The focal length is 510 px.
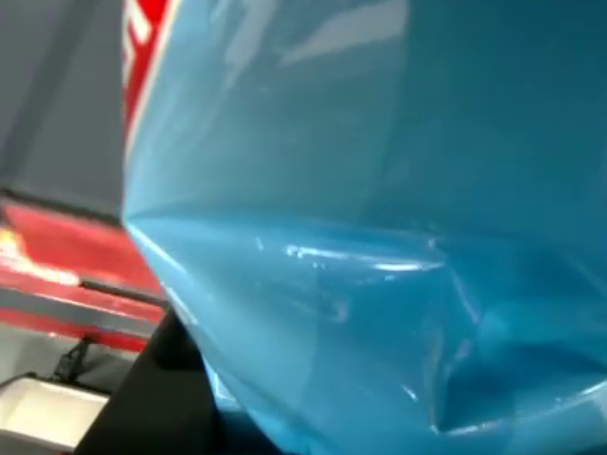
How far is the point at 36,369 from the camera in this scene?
1.07 metres

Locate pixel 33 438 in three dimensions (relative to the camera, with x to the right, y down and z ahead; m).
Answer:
(-0.463, 0.364, 0.896)

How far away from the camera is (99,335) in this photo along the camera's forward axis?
40.99 inches

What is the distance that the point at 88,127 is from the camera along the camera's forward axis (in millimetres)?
277

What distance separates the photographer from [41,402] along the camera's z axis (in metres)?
0.92

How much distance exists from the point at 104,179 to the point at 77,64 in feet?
0.24

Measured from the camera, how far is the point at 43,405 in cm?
91.6

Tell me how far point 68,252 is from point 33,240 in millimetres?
18

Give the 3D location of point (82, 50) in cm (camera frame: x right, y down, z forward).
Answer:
(-12.3, -9.8, 29.2)

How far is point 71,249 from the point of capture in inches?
10.20

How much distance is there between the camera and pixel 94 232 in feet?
0.84

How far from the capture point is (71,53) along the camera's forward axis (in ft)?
0.96

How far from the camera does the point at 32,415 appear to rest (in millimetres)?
910

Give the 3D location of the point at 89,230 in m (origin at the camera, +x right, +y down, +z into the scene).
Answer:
(-0.105, 0.002, 0.257)
